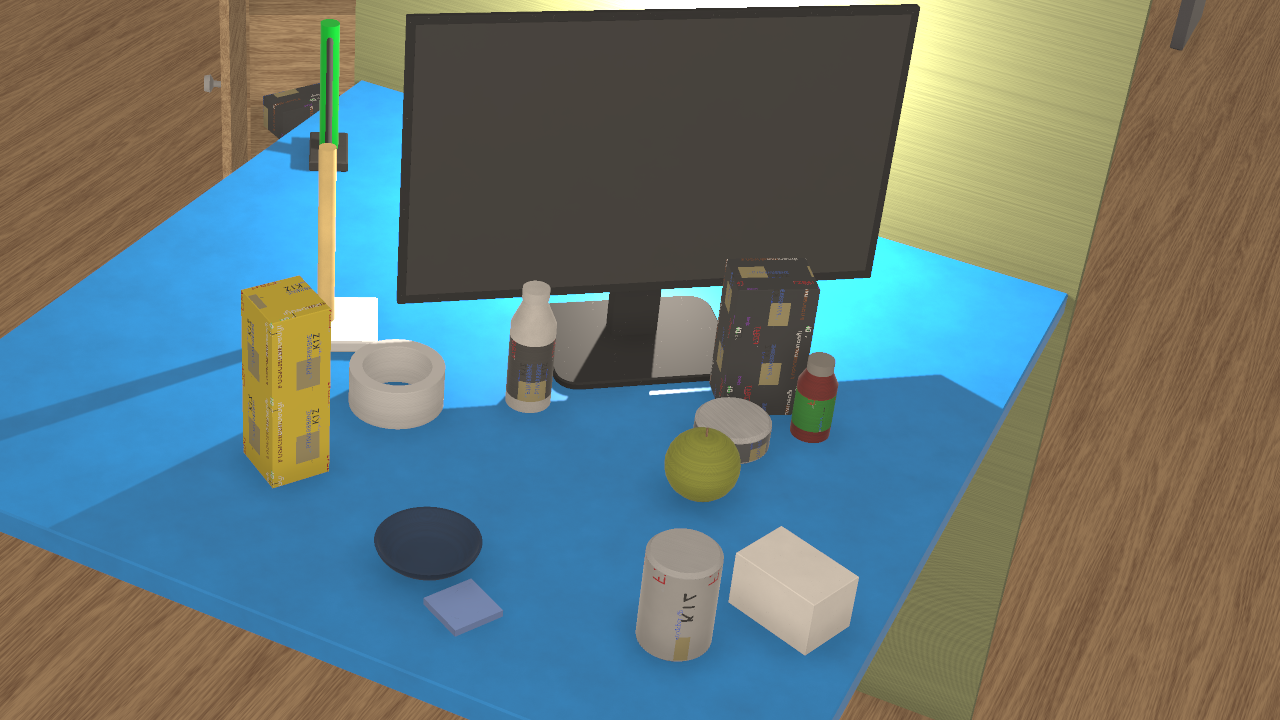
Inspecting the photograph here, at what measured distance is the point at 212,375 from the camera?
2288 mm

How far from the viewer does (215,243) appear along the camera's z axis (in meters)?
2.52

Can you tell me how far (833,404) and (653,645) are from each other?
43.1 centimetres

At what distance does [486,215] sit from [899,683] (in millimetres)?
1142

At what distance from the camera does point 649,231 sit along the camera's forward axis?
91.72 inches

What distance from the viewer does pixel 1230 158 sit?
4.66 metres

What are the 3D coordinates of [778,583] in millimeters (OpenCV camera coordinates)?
(133, 215, 1985)

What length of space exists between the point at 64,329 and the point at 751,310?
77.8cm

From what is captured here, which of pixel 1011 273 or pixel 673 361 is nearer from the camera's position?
pixel 673 361

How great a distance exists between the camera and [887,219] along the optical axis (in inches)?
105.03

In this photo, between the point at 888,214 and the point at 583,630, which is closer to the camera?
the point at 583,630

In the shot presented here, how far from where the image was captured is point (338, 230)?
2.57 metres

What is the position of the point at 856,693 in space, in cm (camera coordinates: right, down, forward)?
(32.2, 49.7, 307.3)

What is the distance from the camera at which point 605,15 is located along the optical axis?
2.16 meters

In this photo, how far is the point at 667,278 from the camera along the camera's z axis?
2373 mm

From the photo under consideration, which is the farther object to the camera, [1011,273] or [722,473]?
[1011,273]

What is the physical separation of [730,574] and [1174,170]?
2.80 meters
